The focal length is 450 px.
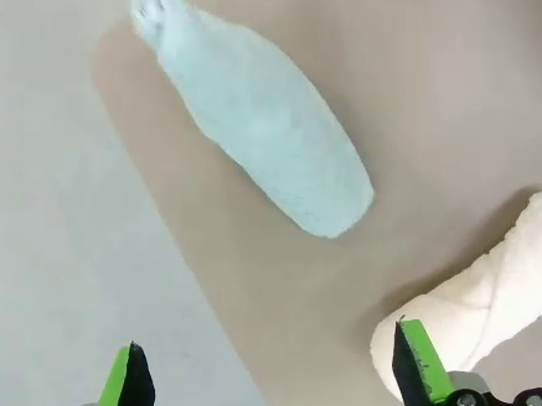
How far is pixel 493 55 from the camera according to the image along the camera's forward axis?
1.117ft

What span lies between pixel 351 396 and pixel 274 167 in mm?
281

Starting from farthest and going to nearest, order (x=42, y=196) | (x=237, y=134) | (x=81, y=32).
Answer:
(x=42, y=196) → (x=81, y=32) → (x=237, y=134)

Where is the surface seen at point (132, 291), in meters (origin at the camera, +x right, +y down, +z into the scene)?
(-0.491, 0.316, 1.526)

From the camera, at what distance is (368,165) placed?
38.6cm

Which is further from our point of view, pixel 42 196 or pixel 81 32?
pixel 42 196

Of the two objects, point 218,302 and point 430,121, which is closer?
point 430,121

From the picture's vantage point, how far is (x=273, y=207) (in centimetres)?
41.0

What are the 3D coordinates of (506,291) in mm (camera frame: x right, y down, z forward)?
(182, 66, 309)

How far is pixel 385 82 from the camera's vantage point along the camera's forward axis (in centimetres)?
36.6

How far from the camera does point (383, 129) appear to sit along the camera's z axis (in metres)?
0.375

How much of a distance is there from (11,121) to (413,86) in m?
1.562

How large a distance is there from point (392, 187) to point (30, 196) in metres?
1.519

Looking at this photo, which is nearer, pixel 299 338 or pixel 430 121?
pixel 430 121

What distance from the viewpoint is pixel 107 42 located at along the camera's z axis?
0.404 m

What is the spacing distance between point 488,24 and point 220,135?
0.254 meters

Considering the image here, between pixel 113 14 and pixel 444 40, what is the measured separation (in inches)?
48.87

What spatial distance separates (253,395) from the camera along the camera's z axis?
1525 millimetres

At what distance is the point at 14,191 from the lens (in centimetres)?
153.7

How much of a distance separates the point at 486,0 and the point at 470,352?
292 mm

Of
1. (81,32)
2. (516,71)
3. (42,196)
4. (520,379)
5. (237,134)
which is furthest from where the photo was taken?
(42,196)

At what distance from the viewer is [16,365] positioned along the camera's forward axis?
1.770 m

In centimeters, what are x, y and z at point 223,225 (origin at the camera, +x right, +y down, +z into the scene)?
(-4.4, 2.2, 42.5)
